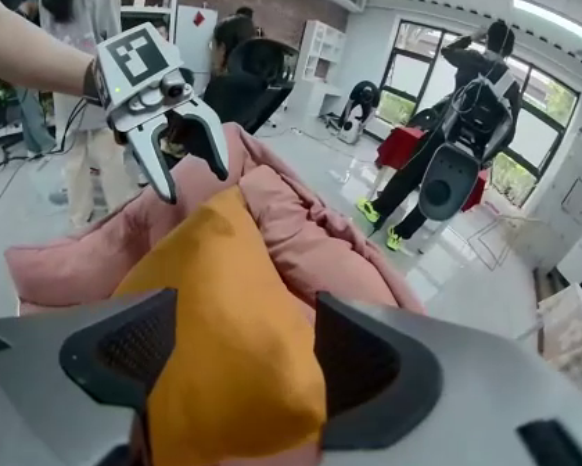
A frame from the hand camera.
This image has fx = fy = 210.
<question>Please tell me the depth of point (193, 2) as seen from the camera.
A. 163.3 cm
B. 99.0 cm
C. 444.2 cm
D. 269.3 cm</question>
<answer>A</answer>
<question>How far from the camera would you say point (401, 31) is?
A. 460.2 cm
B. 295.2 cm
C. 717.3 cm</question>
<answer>B</answer>
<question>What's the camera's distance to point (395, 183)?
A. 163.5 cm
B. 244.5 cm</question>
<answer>A</answer>
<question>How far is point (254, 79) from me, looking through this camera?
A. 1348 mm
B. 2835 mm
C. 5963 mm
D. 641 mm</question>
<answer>D</answer>
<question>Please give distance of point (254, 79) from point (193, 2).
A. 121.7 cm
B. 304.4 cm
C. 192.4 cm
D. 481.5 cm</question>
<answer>B</answer>
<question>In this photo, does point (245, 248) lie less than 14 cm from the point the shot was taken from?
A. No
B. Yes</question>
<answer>A</answer>
